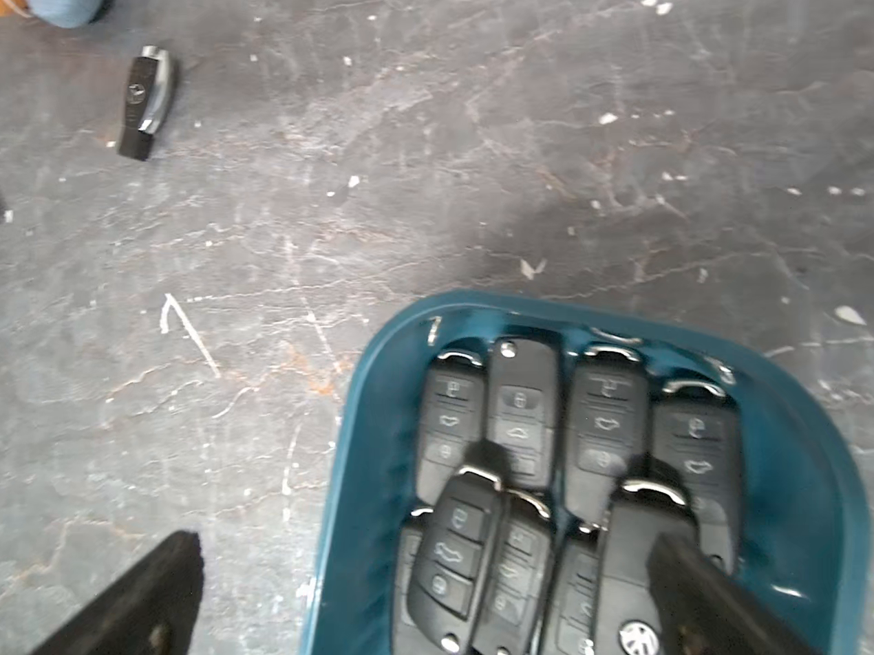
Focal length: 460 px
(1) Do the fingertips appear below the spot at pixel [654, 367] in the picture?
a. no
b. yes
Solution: b
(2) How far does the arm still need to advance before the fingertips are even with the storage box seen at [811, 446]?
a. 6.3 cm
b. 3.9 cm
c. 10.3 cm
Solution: b
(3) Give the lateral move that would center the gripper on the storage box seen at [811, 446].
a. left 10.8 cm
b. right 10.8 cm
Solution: b
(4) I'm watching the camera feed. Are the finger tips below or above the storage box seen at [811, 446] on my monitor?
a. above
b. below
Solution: b
